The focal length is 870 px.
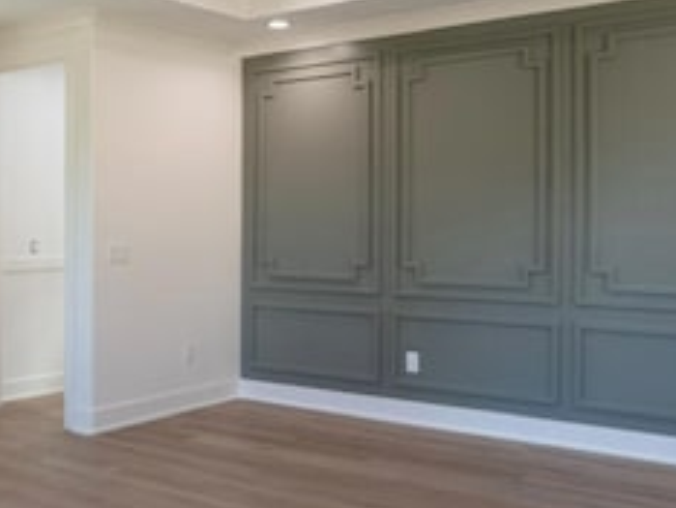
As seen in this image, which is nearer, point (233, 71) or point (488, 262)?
point (488, 262)

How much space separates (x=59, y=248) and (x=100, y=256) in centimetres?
153

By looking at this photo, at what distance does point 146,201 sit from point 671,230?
320 cm

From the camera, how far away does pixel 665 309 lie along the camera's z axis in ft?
15.2

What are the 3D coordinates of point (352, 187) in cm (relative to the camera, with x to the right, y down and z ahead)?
(10, -45, 577)

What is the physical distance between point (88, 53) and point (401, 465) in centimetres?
306

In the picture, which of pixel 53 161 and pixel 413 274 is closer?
pixel 413 274

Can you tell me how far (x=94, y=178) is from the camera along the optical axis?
209 inches

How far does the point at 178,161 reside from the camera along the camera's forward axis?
588cm

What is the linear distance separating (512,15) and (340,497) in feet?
9.45

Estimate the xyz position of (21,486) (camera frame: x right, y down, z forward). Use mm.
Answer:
(-1534, 1118, 4290)

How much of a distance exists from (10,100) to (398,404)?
3.55m

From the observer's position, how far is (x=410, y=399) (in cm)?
560

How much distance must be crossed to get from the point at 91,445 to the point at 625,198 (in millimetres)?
3306

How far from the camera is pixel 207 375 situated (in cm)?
616

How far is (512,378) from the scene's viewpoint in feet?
17.0

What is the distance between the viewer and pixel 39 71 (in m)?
6.21

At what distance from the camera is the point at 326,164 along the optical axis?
588 centimetres

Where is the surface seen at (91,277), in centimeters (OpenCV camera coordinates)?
(-150, 13, 531)

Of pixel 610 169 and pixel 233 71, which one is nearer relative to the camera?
pixel 610 169

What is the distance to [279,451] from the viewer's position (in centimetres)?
494
